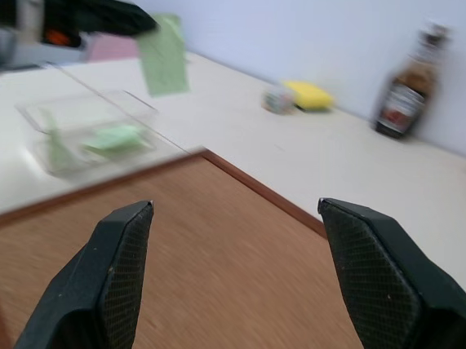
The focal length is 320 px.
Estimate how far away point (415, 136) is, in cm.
61.6
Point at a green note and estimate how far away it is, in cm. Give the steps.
Pixel: (162, 46)
Endpoints: (155, 14), (169, 93)
Span in the image = sqrt((169 - 155)^2 + (93 - 14)^2) = 80 px
True span: about 7.5 cm
Distance = focal length * true span / span in the image = 320 * 7.5 / 80 = 30.0 cm
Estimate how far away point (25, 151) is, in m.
0.41
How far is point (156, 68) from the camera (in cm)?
32.0
